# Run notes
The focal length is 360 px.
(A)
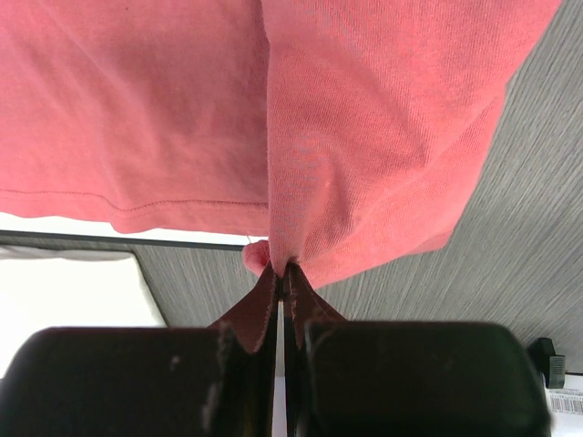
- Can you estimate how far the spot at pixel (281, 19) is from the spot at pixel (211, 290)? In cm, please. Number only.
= 22.7
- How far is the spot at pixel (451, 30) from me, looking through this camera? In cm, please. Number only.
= 13.5
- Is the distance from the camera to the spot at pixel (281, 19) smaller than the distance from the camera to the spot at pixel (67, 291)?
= yep
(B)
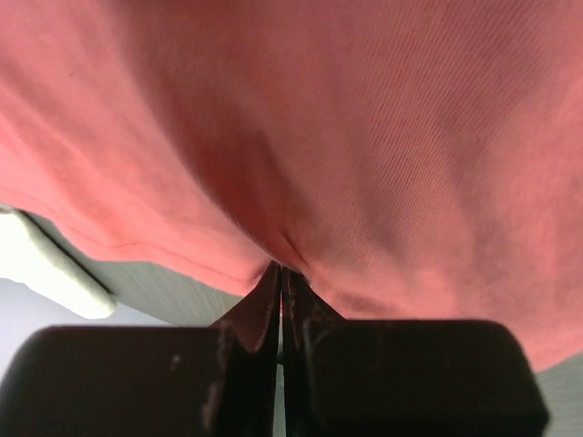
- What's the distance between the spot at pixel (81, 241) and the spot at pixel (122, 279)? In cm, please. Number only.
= 13.9
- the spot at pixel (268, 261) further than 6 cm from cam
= yep
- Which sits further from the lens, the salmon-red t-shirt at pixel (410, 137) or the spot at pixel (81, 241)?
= spot at pixel (81, 241)
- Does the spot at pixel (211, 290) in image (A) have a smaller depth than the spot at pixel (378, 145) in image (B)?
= nope
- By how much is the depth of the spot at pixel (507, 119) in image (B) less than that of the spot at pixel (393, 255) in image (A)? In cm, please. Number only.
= 13.5
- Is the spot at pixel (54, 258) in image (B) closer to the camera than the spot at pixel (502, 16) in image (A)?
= nope
